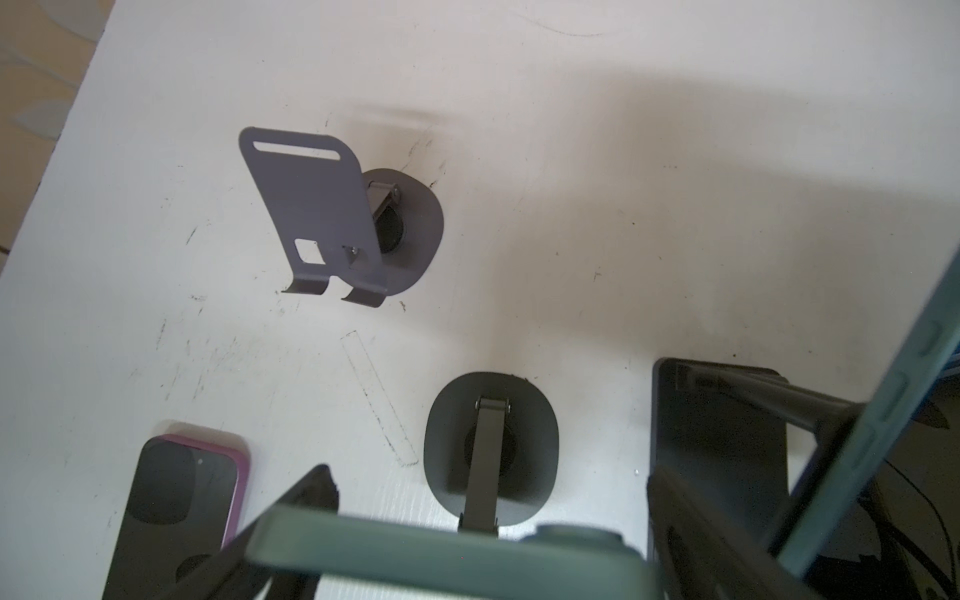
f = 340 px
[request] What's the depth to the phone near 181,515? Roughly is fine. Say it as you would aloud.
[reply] Twenty-one centimetres
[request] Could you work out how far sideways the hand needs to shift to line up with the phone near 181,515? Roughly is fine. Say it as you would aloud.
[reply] Nineteen centimetres to the left
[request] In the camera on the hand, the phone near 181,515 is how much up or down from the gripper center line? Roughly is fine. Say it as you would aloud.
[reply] Twelve centimetres down
